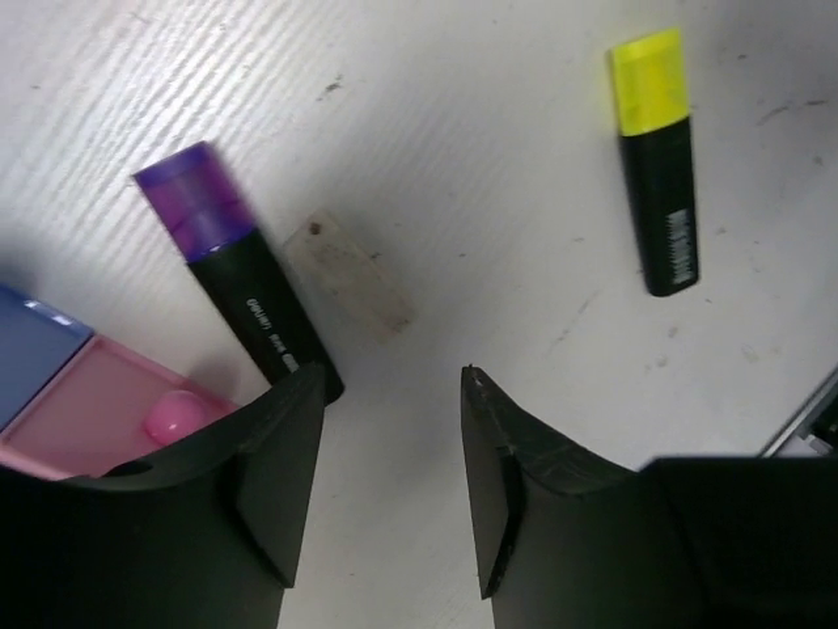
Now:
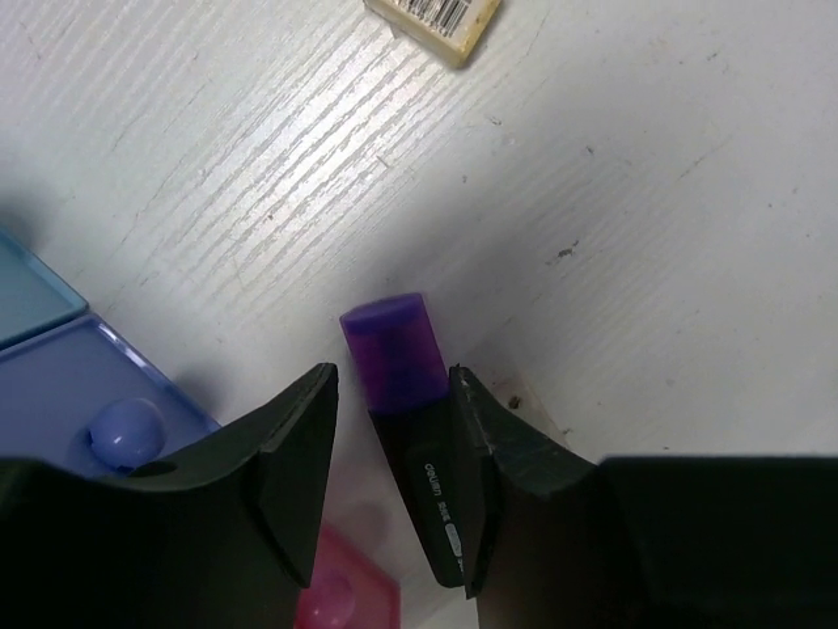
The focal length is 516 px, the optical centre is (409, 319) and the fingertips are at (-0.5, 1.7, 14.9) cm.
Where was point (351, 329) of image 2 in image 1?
[146, 182]
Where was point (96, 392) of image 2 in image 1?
out of view
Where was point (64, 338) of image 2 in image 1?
out of view
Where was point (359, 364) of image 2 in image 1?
[162, 216]
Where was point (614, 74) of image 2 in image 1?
out of view
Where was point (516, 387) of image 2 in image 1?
[317, 217]
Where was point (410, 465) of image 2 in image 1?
[234, 305]
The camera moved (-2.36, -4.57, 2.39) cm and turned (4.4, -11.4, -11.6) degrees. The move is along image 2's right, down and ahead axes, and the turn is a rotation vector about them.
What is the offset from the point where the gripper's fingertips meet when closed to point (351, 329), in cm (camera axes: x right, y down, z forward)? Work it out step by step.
Match in image 1: (146, 182)
Lens distortion: small
Without the rotation = (146, 182) rotated by (-4.4, 11.4, 11.6) degrees = (293, 196)
Parallax in y = 196 − 329 = -133 px
Pixels from centre = 196 − 319 = -123 px
Depth = (focal length × move down − pixels from centre × move ahead) / parallax = (516 × (-4.57) − (-123) × 2.39) / (-133) = (-2358.12 − (-293.97)) / (-133) = -2064.15 / (-133) = 15.5 cm
Right of the camera = (x − centre x) × depth / focal length = (351 − 409) × 15.5 / 516 = -1.7 cm
Down from the camera = (y − centre y) × depth / focal length = (329 − 319) × 15.5 / 516 = 0.3 cm
Offset = (right, down, depth) − fingertips = (-1.7, 0.3, 15.5) − (-0.5, 1.7, 14.9) = (-1.2, -1.4, 0.6) cm
Between the fingers? maybe
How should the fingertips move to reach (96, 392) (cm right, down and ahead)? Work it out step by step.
Match in image 1: out of view, so can't triangulate
Estimated depth ≈ 14.6 cm
Right of the camera = (x − centre x) × depth / focal length = (96 − 409) × 14.6 / 516 = -8.9 cm
Down from the camera = (y − centre y) × depth / focal length = (392 − 319) × 14.6 / 516 = 2.1 cm
Offset = (right, down, depth) − fingertips = (-8.9, 2.1, 14.6) − (-0.5, 1.7, 14.9) = (-8.4, 0.4, -0.3) cm
Between the fingers? no
